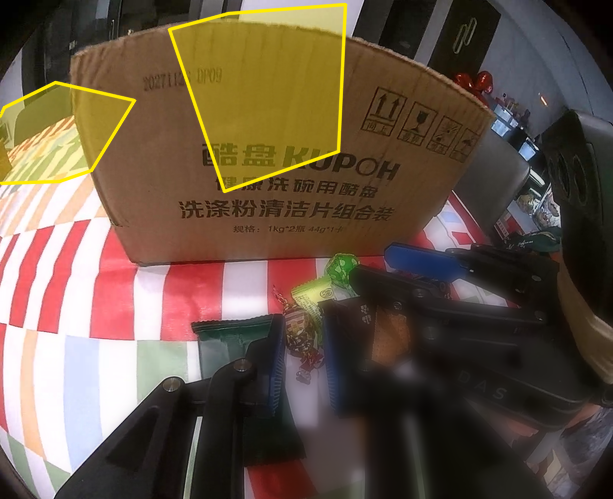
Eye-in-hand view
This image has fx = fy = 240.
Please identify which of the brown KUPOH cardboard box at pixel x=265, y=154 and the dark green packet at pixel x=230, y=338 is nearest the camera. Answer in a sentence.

The brown KUPOH cardboard box at pixel x=265, y=154 and the dark green packet at pixel x=230, y=338 differ in depth, and the closer of them is the brown KUPOH cardboard box.

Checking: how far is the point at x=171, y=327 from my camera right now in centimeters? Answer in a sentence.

In this image, the depth of the point at x=171, y=327 is roughly 13.3cm.

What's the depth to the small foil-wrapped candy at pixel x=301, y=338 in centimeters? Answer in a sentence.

From the lens, the small foil-wrapped candy at pixel x=301, y=338 is about 13.4cm away.

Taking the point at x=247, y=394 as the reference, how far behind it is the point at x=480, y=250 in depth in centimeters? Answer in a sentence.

From the viewpoint, the point at x=480, y=250 is farther than the point at x=247, y=394 by approximately 5.9cm.

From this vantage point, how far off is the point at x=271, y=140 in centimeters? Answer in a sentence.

The depth of the point at x=271, y=140 is 9.4cm.

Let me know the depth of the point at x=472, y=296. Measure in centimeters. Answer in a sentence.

The depth of the point at x=472, y=296 is 20.6cm.

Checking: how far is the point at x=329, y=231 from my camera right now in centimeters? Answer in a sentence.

The estimated depth of the point at x=329, y=231 from the camera is 15.8cm.

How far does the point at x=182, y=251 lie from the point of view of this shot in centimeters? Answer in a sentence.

The depth at the point at x=182, y=251 is 14.4cm.

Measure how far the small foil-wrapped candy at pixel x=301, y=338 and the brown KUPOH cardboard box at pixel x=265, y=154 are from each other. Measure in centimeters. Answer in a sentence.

Measured in 3D, the distance from the small foil-wrapped candy at pixel x=301, y=338 to the brown KUPOH cardboard box at pixel x=265, y=154 is 10.2cm.

